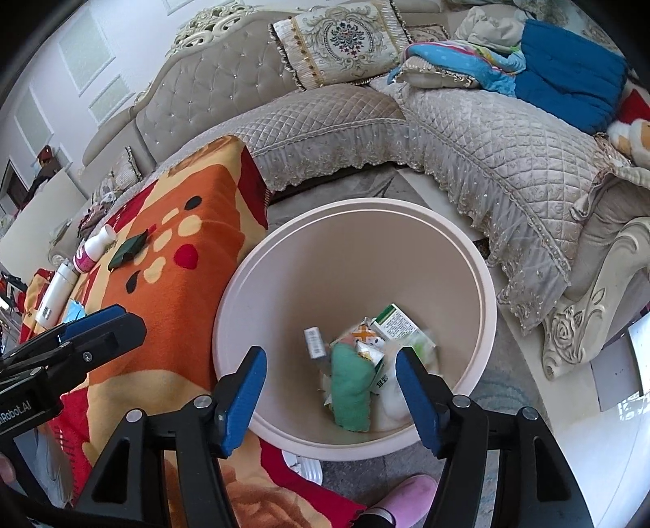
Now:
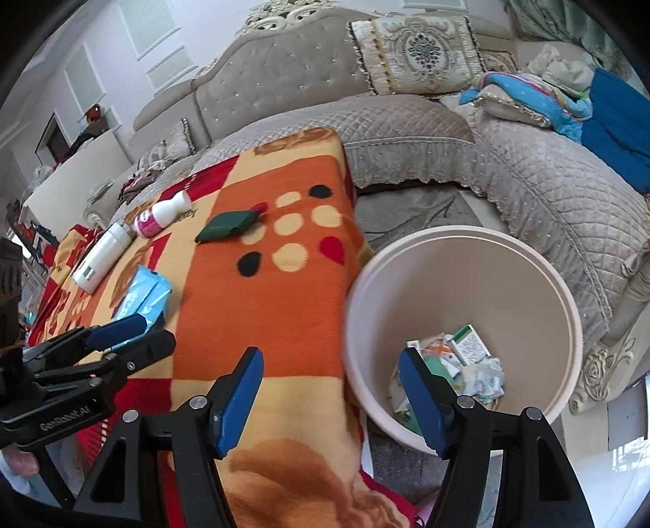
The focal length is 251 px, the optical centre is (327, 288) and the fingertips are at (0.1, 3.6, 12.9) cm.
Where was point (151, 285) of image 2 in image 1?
[76, 314]
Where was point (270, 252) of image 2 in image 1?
[145, 268]
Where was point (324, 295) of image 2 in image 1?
[166, 299]
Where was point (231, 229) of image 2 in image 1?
[123, 254]
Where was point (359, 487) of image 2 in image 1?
[258, 483]
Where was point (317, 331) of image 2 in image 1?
[156, 332]
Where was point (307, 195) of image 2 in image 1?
[183, 209]
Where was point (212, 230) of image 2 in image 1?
[115, 257]
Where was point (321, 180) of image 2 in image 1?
[199, 191]
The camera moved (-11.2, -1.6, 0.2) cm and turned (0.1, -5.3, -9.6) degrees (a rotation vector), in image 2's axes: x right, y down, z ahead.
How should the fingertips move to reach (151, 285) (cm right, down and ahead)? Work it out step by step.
Same point in image 1: (76, 314)
Lens distortion: too large to triangulate
Depth: about 21.7 cm
Right of the camera: about -18.4 cm
Down from the camera: about -0.3 cm
From the fingertips = (right, down, depth) - fingertips = (-18.4, -0.3, 21.7) - (0.1, 3.6, 12.9) = (-18.5, -3.9, 8.8) cm
Between the fingers? no
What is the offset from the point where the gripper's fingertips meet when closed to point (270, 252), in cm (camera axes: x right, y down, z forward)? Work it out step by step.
Same point in image 1: (145, 268)
Lens distortion: too large to triangulate
Depth: about 23.0 cm
Right of the camera = (x - centre x) * depth / focal length = (270 - 327) * 23.0 / 251 = -5.2 cm
Down from the camera = (y - centre y) * depth / focal length = (252 - 288) * 23.0 / 251 = -3.3 cm
From the fingertips = (right, down, depth) - fingertips = (-5.2, -3.3, 23.0) - (0.1, 3.6, 12.9) = (-5.3, -6.9, 10.1) cm
Between the fingers? no
